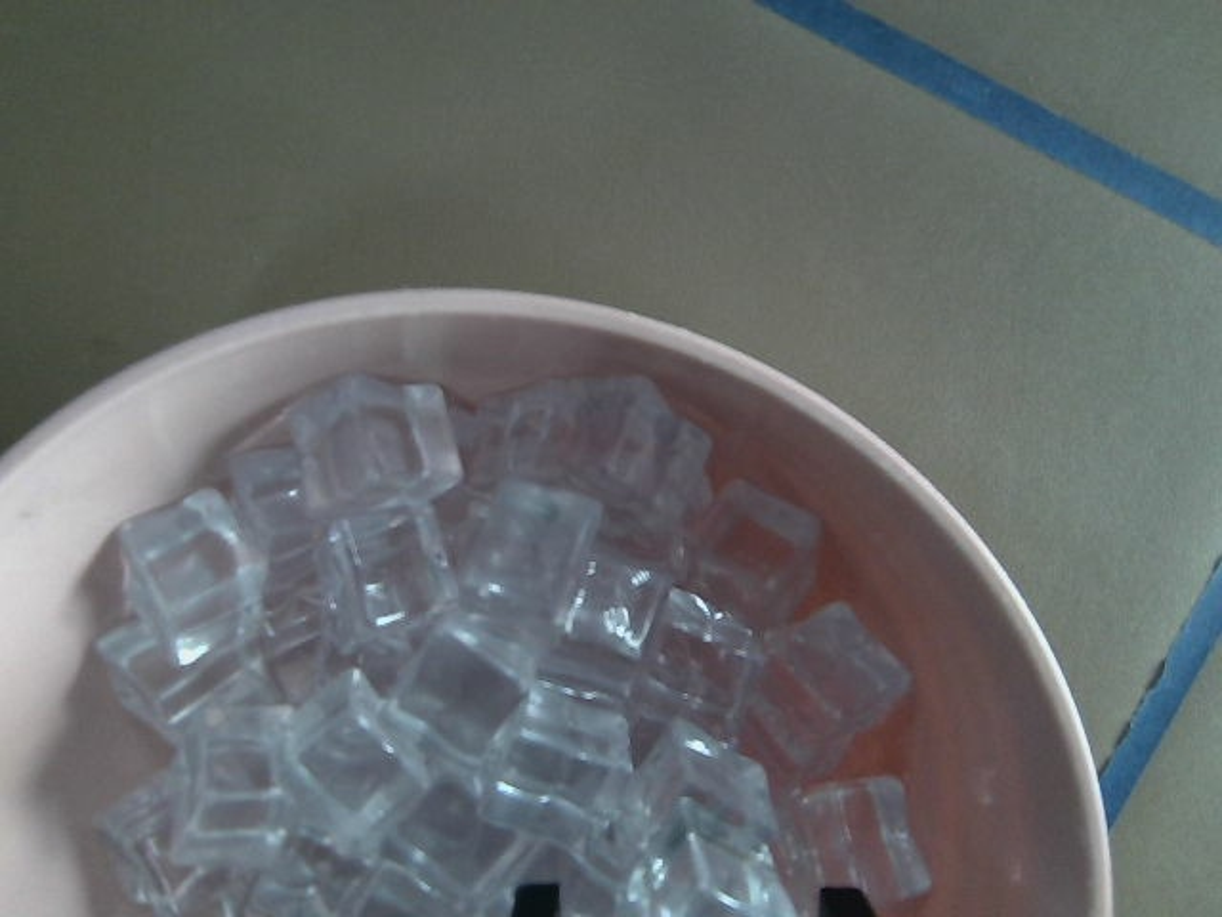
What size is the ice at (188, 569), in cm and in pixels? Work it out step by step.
Real size ≈ 3.0 cm
Opposite edges: (153, 510), (232, 641)
Size in the image = √((232 - 153)² + (641 - 510)²) = 153 px
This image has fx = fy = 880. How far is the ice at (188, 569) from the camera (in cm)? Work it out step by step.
Depth = focal length · real size / size in the image = 880 · 3.0 / 153 = 17.3 cm
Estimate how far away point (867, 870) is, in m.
0.18
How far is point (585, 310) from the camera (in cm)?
12.8
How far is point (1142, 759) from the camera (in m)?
0.23
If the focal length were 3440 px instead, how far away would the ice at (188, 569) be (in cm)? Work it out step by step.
Depth = focal length · real size / size in the image = 3440 · 3.0 / 153 = 67.5 cm
